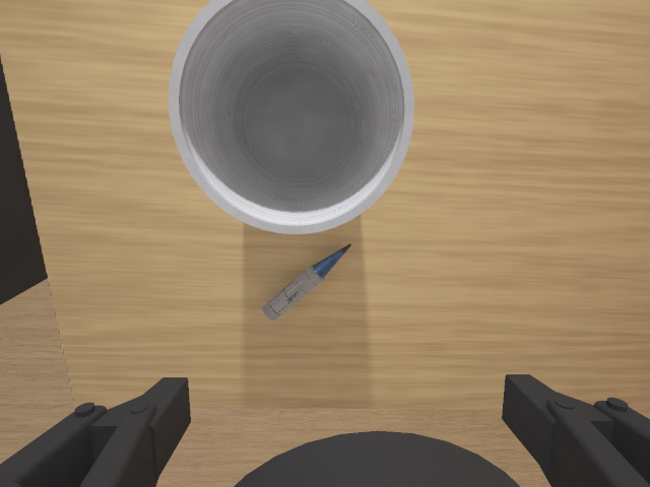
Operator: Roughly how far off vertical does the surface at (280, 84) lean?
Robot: approximately 90°
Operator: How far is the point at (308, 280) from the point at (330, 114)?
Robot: approximately 5.9 inches
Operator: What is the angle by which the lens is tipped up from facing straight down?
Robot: approximately 19°
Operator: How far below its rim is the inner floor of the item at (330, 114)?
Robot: approximately 6.2 inches
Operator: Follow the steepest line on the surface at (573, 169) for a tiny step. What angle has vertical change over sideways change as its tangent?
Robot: approximately 0°
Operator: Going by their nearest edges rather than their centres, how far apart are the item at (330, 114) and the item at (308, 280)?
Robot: approximately 2.7 inches
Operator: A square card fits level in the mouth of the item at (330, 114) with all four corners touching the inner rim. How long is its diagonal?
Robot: approximately 3.6 inches
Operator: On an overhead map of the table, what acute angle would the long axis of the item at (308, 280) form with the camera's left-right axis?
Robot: approximately 41°
